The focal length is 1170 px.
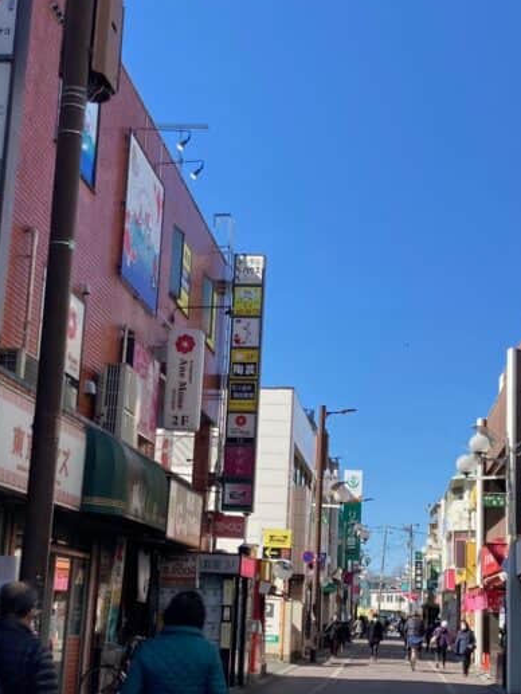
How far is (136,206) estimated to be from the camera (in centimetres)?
1952

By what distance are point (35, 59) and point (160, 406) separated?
8.18 metres

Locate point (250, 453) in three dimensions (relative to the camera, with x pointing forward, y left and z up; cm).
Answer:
(2561, 22, -233)

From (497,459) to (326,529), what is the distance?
89.5 ft

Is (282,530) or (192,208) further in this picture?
(282,530)

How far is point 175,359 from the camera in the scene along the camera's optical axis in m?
22.0

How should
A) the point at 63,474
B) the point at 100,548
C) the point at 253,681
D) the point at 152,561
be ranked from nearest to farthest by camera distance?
1. the point at 63,474
2. the point at 100,548
3. the point at 152,561
4. the point at 253,681

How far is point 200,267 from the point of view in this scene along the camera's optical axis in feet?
82.7

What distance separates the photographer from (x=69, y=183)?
9.77m

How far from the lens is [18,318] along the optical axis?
14.5 meters

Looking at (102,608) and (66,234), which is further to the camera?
(102,608)

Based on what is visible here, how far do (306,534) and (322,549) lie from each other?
20.4ft

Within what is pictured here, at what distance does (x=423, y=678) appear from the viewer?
33.8 metres

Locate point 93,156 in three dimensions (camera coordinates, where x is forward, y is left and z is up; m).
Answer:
(17.11, 2.41, 2.74)

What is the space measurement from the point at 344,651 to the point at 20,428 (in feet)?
155

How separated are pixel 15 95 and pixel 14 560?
4565 mm

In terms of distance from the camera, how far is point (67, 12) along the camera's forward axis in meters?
10.2

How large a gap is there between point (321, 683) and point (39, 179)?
58.9ft

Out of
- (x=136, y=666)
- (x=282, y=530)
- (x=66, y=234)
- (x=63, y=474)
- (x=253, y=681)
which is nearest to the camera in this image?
(x=136, y=666)

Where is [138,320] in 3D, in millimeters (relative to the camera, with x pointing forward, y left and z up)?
(20166, 2078, 452)

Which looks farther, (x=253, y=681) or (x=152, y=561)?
(x=253, y=681)

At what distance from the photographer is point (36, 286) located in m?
15.0

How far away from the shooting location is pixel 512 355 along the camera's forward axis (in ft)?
103
